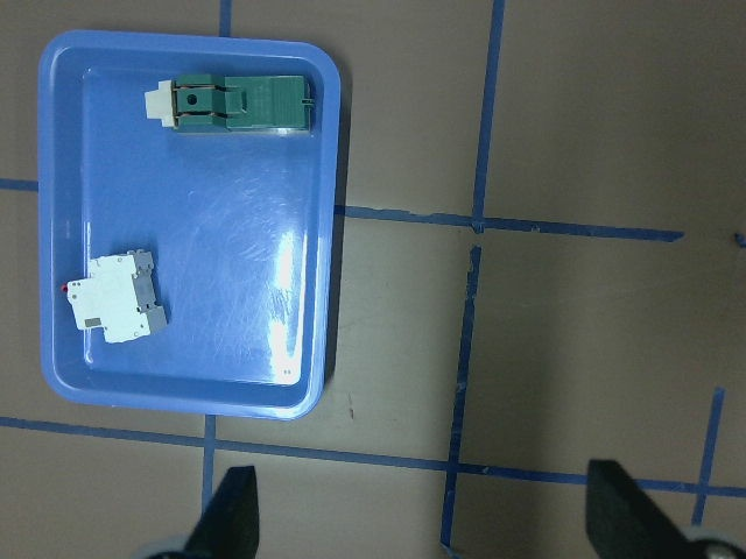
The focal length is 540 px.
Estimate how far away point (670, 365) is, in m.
0.503
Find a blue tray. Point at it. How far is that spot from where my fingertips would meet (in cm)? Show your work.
Where the fingertips would meet: pixel (418, 475), depth ~ 16.0 cm
Blue tray: pixel (231, 210), depth ~ 50.1 cm
Ahead = object depth - fingertip depth = 50.1 - 16.0 = 34.1 cm
Right of the fingertips ~ -14.7 cm
Down from the fingertips ~ -12.4 cm
Straight-line distance = sqrt(ahead**2 + right**2 + down**2) = sqrt(34.1**2 + (-14.7)**2 + (-12.4)**2) = 39.1 cm
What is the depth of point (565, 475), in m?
0.521
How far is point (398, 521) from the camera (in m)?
0.537
